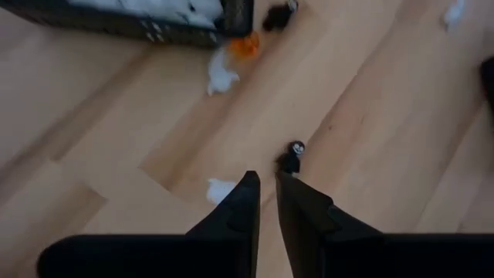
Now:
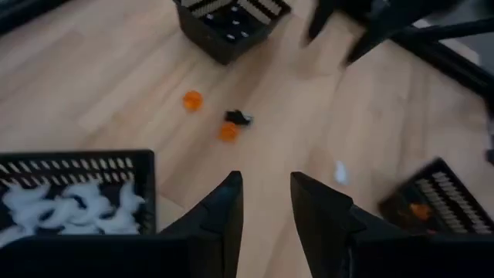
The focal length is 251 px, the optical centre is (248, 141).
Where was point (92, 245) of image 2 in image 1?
on the gripper
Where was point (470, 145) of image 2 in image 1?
out of view
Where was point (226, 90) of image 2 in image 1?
out of view
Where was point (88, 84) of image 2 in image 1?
out of view
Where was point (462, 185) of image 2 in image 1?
out of view
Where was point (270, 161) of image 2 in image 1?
out of view
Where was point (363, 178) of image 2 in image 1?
[473, 31]
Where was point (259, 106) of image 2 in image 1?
out of view
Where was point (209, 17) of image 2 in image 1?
out of view
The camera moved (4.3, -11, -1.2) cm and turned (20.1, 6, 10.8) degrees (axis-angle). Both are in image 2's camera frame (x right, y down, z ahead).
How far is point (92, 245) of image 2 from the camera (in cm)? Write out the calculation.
Match in image 1: it moves with the camera, so can't triangulate
Estimated depth ≈ 3.4 cm
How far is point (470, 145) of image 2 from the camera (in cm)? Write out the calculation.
Match in image 1: out of view, so can't triangulate
Estimated depth ≈ 46.6 cm
